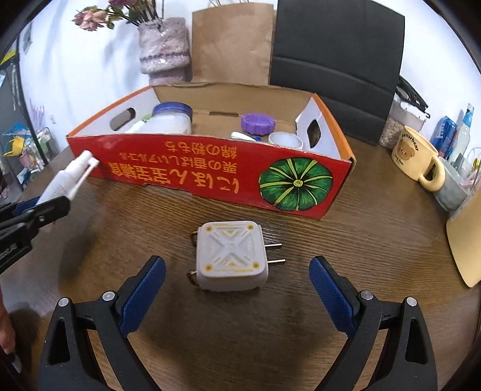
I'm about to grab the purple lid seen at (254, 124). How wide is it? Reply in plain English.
The purple lid seen at (254, 124) is approximately 2 in in width.
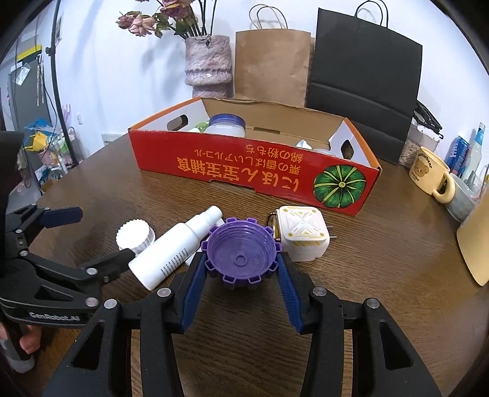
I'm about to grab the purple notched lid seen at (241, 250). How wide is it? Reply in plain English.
The purple notched lid seen at (241, 250) is approximately 2 in in width.
